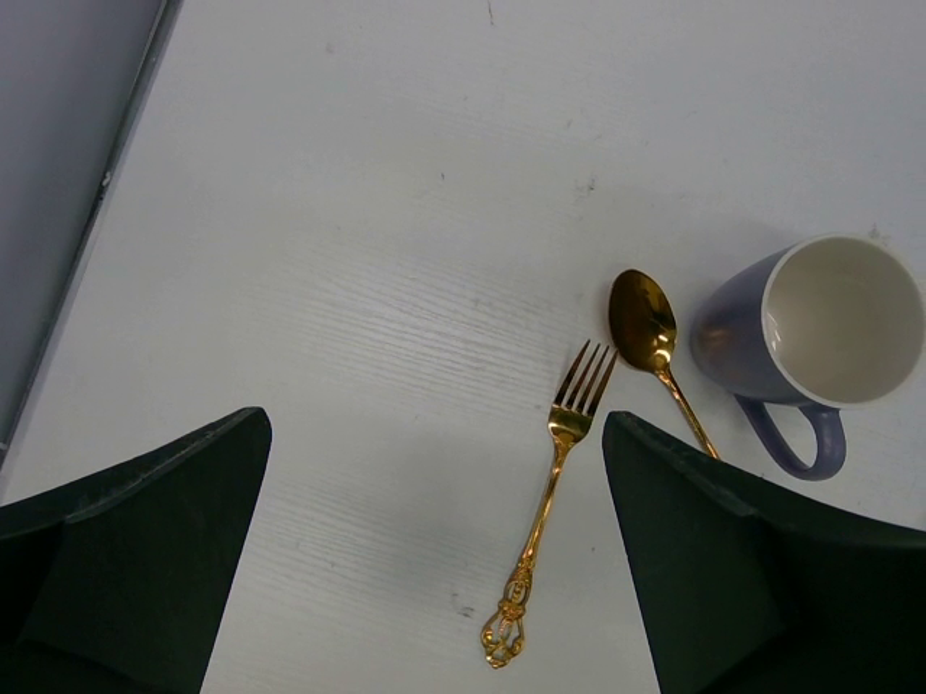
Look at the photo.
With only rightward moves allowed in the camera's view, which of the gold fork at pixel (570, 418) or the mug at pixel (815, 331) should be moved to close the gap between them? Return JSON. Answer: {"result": "the gold fork"}
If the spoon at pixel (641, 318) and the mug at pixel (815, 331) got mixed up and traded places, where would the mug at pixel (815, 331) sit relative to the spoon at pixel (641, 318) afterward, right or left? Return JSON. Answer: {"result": "left"}
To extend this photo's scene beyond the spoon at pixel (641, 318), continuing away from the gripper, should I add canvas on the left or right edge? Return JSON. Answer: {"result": "right"}
